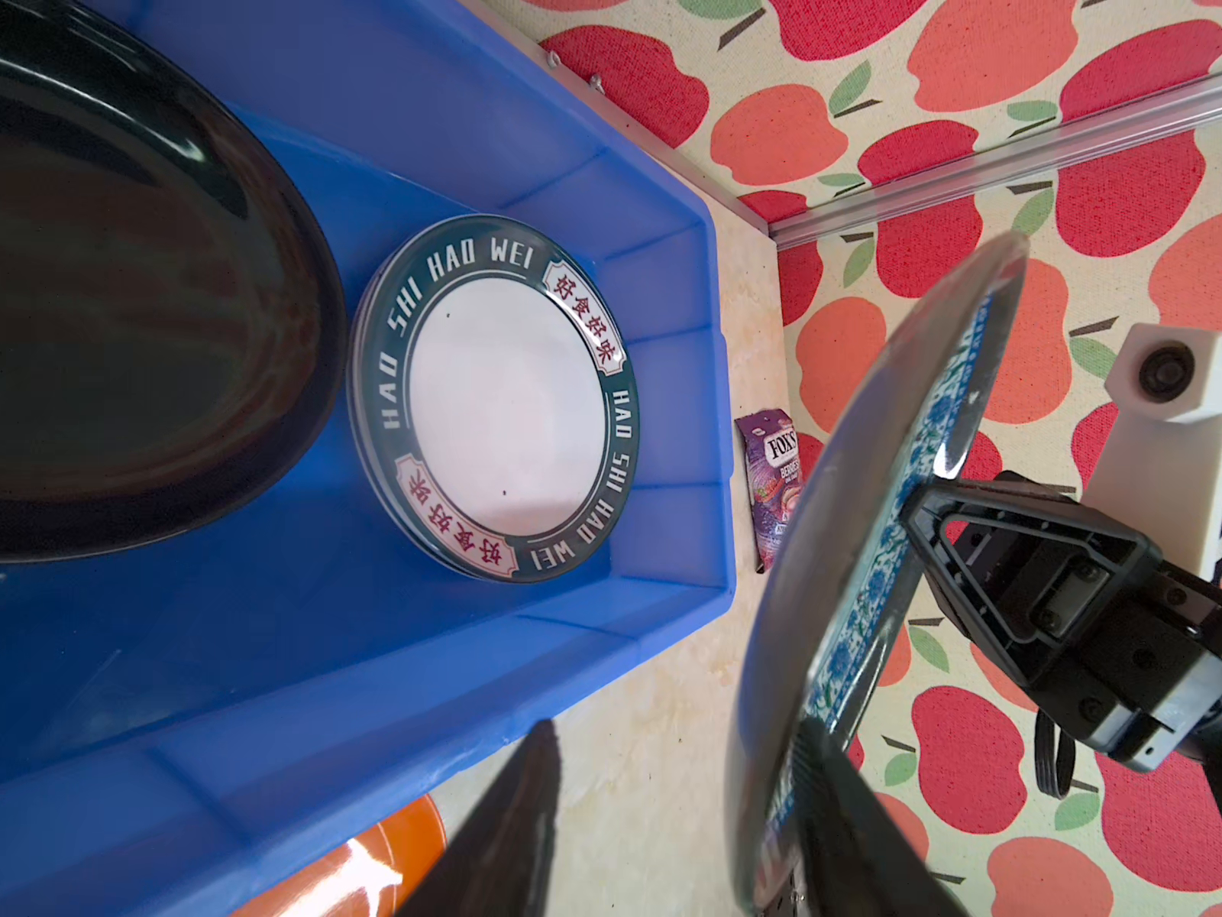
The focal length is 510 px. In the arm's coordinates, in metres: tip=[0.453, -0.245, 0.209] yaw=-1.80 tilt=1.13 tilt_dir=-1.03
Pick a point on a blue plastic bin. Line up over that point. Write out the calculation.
Blue plastic bin: at (219, 692)
Where the gripper would land: (675, 744)
Error right in the image ≈ -0.010 m
Error up in the image ≈ -0.011 m (measured in the arm's xy plane; from this camera angle, the point appears above the landing spot)
Image right, in the arm's axes = (cos(yaw), sin(yaw)) = (cos(-1.80), sin(-1.80)) = (-0.227, -0.974)
Image up, in the arm's axes = (-sin(yaw), cos(yaw)) = (0.974, -0.227)
Move = error right · image right + error up · image up = -0.010 · (-0.227, -0.974) + (-0.011) · (0.974, -0.227) = (-0.008, 0.012) m
Target = tip + move = (0.453, -0.245) + (-0.008, 0.012) = (0.445, -0.233) m
Distance to move = √((-0.008)² + 0.012²) = 0.014 m
Lined up already (within 0.02 m)? 0.014 < 0.02, so yes
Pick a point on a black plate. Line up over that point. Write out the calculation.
Black plate: at (153, 326)
Where the gripper would land: (675, 744)
Error right in the image ≈ -0.049 m
Error up in the image ≈ 0.099 m
Image right, in the arm's axes = (cos(yaw), sin(yaw)) = (cos(-1.80), sin(-1.80)) = (-0.227, -0.974)
Image up, in the arm's axes = (-sin(yaw), cos(yaw)) = (0.974, -0.227)
Move = error right · image right + error up · image up = -0.049 · (-0.227, -0.974) + 0.099 · (0.974, -0.227) = (0.108, 0.025) m
Target = tip + move = (0.453, -0.245) + (0.108, 0.025) = (0.561, -0.220) m
Distance to move = √(0.108² + 0.025²) = 0.111 m
Lined up already (within 0.02 m)? 0.111 ≥ 0.02, so no
